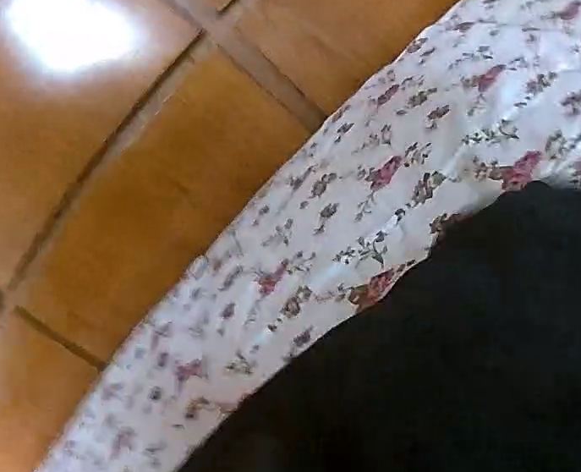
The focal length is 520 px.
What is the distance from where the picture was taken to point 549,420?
4.43 inches

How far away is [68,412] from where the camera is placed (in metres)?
0.62

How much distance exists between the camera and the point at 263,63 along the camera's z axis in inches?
20.70

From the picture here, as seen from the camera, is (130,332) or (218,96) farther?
(130,332)

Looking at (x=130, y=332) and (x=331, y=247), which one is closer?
(x=331, y=247)

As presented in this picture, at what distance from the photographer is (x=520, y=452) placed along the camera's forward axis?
0.367 ft

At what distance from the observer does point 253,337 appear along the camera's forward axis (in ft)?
1.03

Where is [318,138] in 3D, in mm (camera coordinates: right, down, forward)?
(25, -94, 493)

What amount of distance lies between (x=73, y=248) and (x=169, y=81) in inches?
8.26

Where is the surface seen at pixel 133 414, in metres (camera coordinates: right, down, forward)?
(-0.133, 0.142, 0.398)

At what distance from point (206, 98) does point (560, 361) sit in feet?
1.55

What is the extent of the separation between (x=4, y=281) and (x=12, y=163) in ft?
0.46

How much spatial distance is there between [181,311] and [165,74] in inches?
9.53

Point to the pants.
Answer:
[492,400]

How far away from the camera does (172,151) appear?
0.54 meters

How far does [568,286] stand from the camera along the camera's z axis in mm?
135

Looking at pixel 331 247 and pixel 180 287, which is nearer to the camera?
pixel 331 247

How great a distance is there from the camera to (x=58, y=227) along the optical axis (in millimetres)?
542
